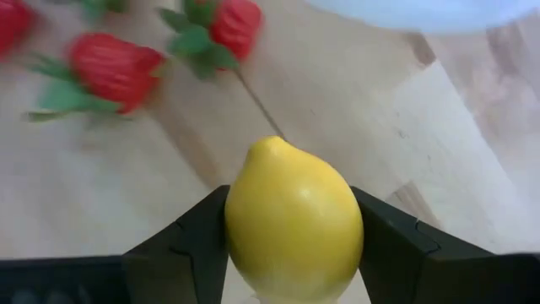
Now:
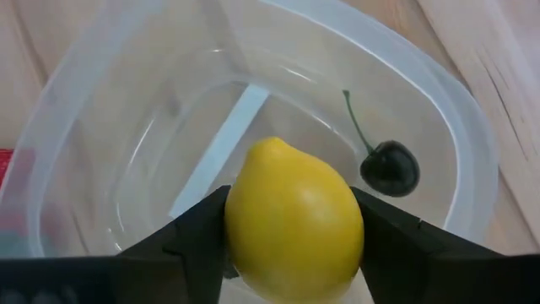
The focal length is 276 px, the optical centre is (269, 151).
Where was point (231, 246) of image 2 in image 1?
on the gripper
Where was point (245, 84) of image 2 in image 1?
out of view
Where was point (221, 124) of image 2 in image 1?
out of view
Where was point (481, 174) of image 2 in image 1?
out of view
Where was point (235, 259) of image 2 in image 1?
on the gripper
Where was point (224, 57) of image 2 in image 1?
out of view
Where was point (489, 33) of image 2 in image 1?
out of view
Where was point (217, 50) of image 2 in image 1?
out of view
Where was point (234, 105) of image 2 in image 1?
out of view
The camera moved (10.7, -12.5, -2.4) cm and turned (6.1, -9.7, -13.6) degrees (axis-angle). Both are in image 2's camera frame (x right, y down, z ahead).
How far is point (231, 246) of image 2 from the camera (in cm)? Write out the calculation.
In image 1: it moves with the camera, so can't triangulate
Estimated depth: about 8.2 cm
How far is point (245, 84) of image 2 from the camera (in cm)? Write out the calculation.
In image 1: out of view, so can't triangulate
Estimated depth: about 15.0 cm
